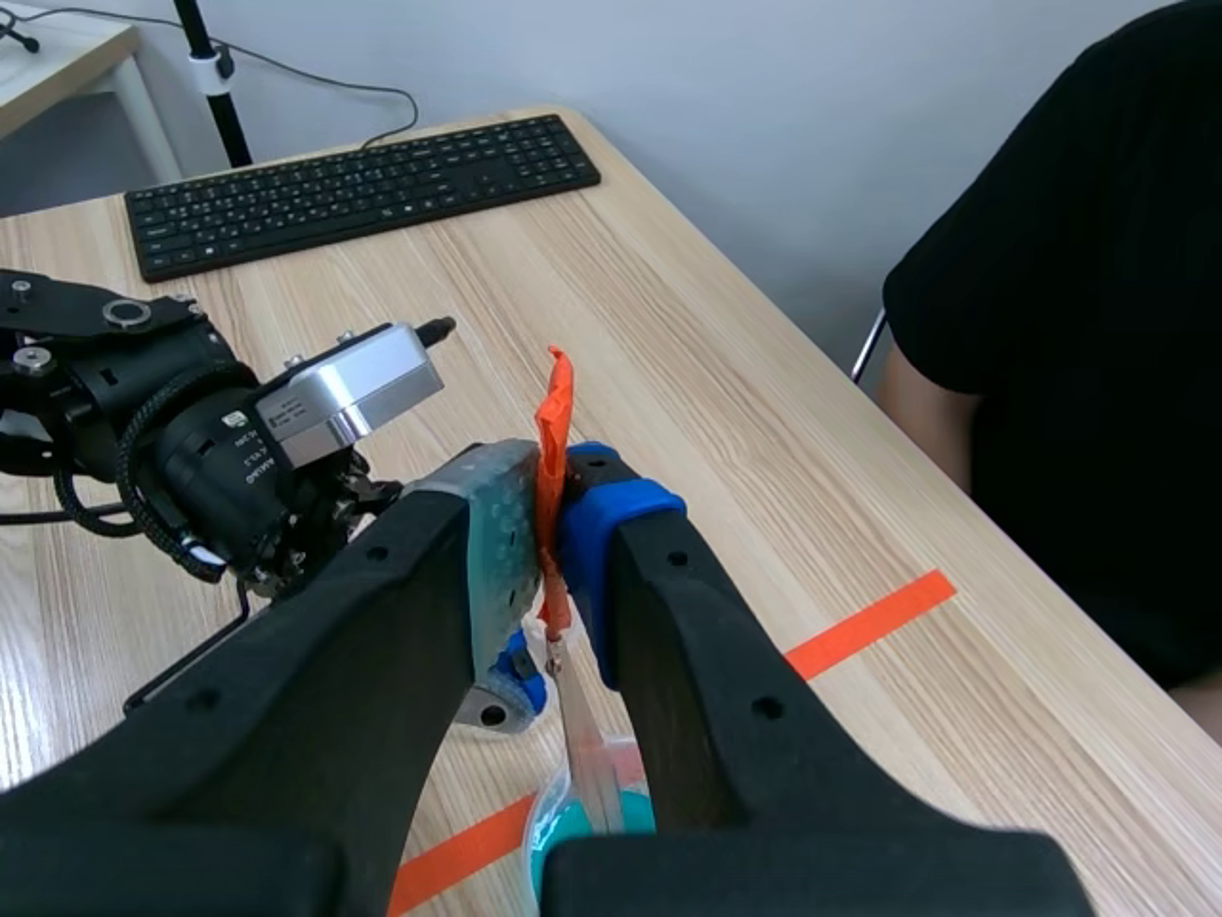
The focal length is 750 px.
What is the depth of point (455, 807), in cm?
38.8
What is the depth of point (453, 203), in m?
0.699
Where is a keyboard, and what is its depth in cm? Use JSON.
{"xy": [193, 228], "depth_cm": 64.3}
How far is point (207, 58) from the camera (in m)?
0.697
